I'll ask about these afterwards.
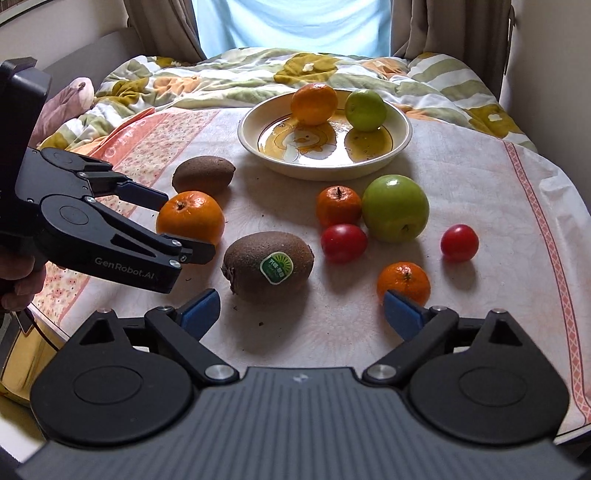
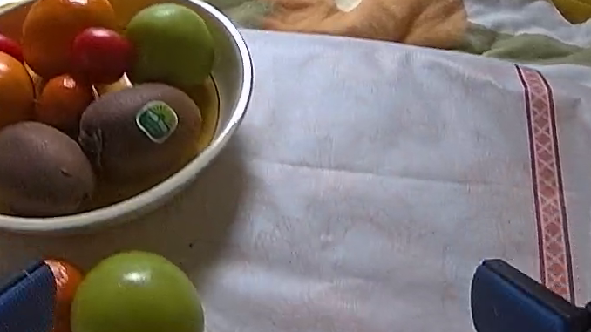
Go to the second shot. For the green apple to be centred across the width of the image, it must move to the right.
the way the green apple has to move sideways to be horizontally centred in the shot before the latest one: left.
